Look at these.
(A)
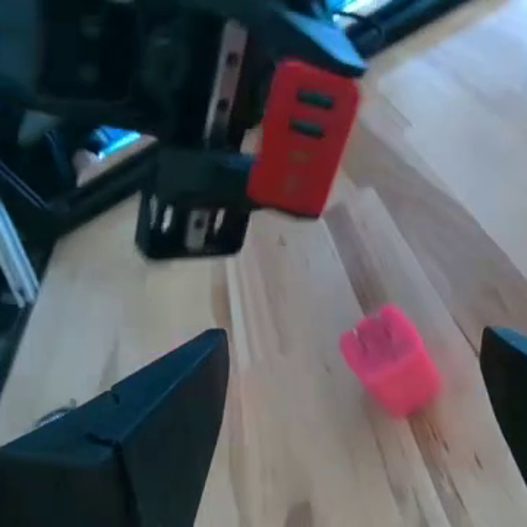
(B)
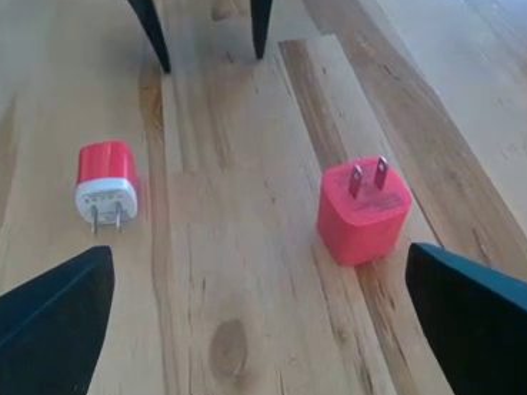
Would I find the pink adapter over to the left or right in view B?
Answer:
right
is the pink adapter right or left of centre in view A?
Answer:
right
